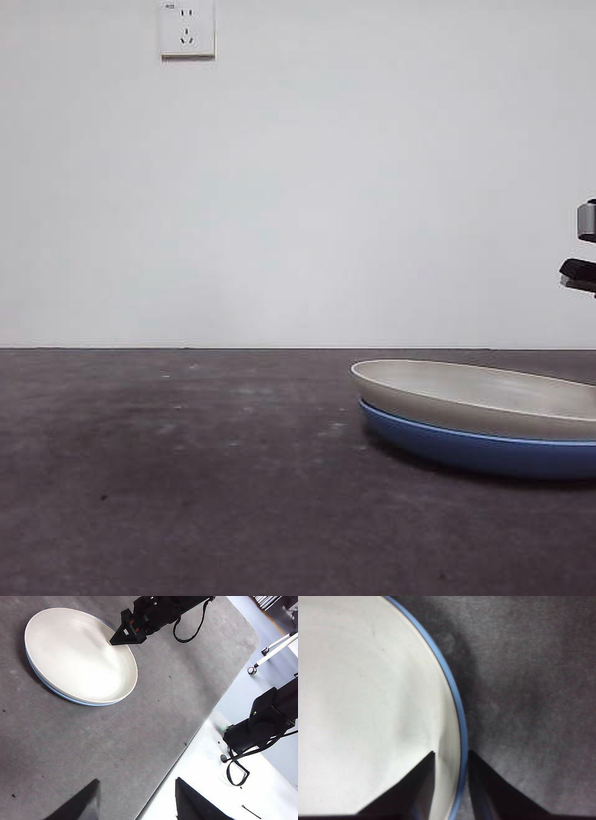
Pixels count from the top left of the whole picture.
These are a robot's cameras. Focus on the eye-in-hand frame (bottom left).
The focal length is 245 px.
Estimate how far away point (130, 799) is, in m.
0.400
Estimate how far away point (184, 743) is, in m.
0.506
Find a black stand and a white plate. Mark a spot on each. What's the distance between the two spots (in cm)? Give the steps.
Black stand: pixel (259, 720), depth ≈ 46.1 cm
White plate: pixel (77, 653), depth ≈ 46.0 cm
Offset across the image ≈ 36.1 cm
Depth offset = 46.1 - 46.0 = 0.1 cm
Distance = √(offset across the image² + depth offset²) = √(36.1² + 0.1²) = 36.1 cm
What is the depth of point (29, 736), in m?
0.360
